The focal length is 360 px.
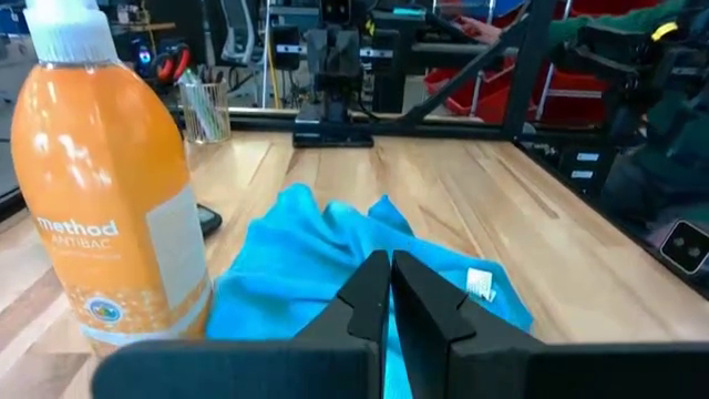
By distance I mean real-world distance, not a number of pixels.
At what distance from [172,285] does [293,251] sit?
127 millimetres

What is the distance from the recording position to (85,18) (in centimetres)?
17.9

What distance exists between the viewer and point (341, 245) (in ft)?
1.180

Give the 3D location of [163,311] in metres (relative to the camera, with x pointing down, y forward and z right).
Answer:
(0.072, 0.234, -0.128)

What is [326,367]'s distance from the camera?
35 mm

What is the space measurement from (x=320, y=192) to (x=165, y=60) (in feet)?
1.264

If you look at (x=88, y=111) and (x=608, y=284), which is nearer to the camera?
(x=88, y=111)

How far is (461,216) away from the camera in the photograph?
0.421 meters

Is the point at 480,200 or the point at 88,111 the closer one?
the point at 88,111

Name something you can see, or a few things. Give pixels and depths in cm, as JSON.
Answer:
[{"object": "small white tag", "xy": [480, 285], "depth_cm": 27.8}, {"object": "orange spray bottle", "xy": [105, 211], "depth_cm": 19.5}]

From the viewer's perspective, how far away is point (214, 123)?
2.185 ft

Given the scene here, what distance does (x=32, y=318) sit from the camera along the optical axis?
260 mm

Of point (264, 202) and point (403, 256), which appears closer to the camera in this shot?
point (403, 256)

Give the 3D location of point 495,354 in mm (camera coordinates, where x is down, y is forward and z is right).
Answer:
(19, 45, 17)

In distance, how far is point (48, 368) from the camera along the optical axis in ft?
0.749

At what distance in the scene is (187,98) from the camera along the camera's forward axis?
25.16 inches

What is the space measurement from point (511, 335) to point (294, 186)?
1.289ft
